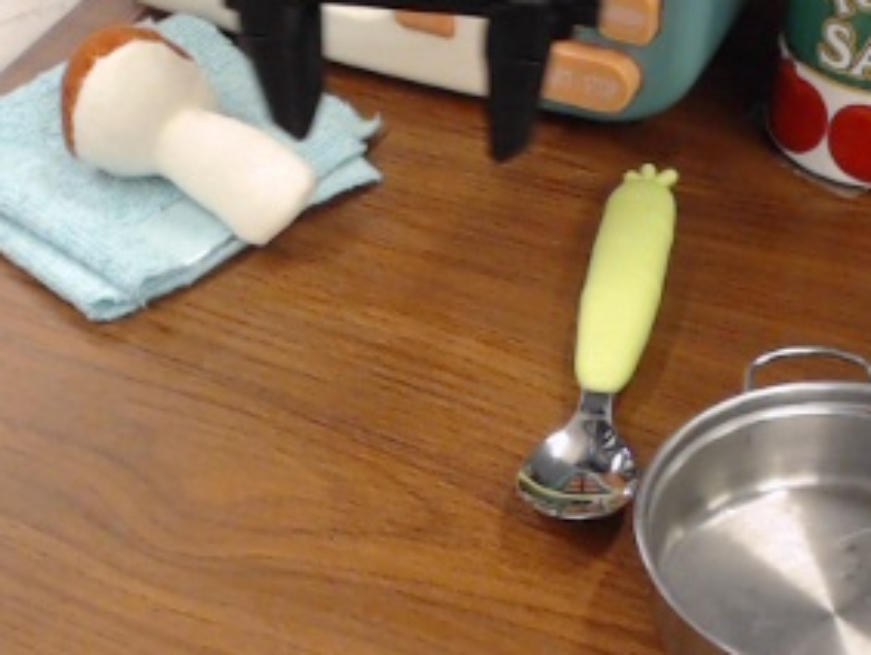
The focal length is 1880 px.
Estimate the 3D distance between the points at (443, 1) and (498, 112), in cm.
3.1
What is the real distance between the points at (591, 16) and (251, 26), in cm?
8.5
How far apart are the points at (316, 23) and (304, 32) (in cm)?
1.3
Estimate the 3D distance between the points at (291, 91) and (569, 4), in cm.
7.6
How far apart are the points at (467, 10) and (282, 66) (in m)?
0.05
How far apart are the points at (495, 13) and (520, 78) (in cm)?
1.9
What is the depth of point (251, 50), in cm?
47.8
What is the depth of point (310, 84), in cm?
49.7
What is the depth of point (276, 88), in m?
0.49
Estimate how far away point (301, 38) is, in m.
0.48
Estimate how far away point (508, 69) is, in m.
0.47
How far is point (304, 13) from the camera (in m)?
0.48
